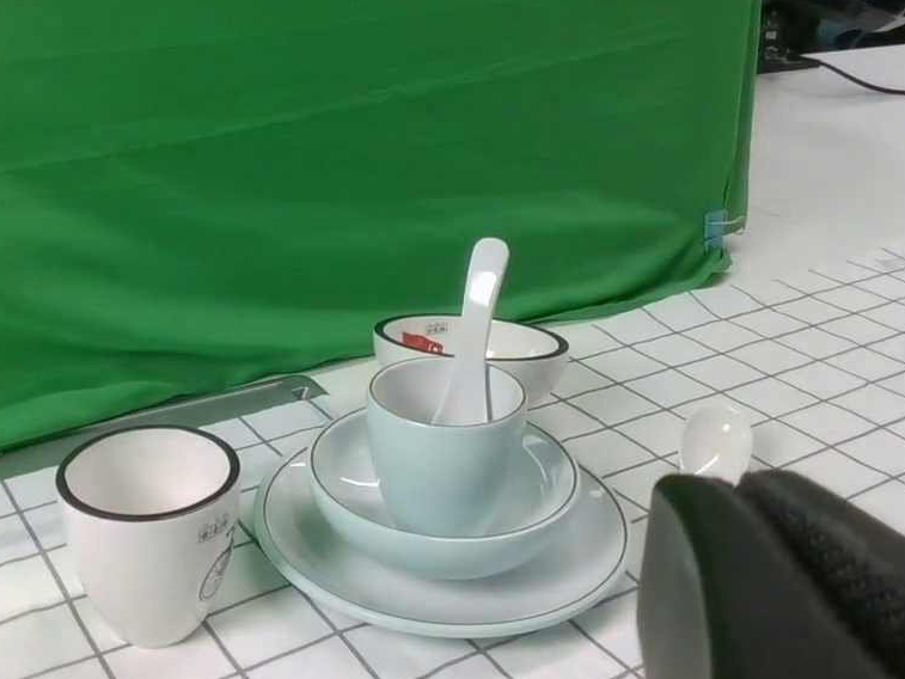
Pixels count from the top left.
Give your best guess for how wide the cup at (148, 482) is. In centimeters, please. Approx. 6.7 centimetres
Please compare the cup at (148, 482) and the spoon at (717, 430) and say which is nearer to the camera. The cup
